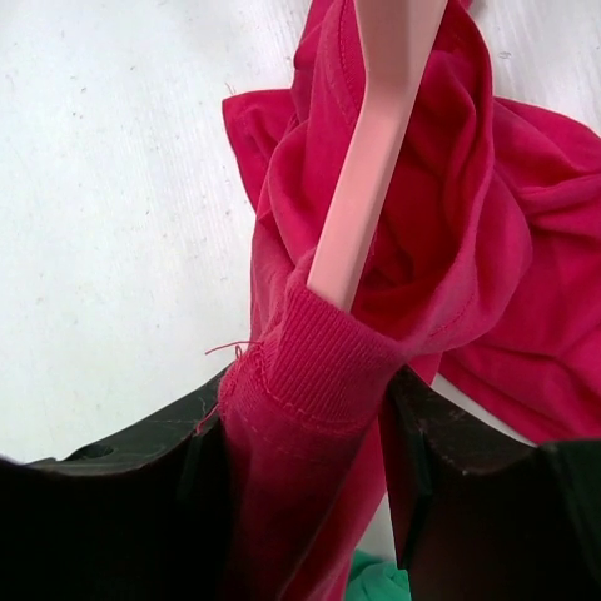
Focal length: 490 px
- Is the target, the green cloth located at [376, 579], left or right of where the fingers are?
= right
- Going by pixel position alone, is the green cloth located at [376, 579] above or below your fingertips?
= below
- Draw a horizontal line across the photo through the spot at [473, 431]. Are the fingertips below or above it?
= above
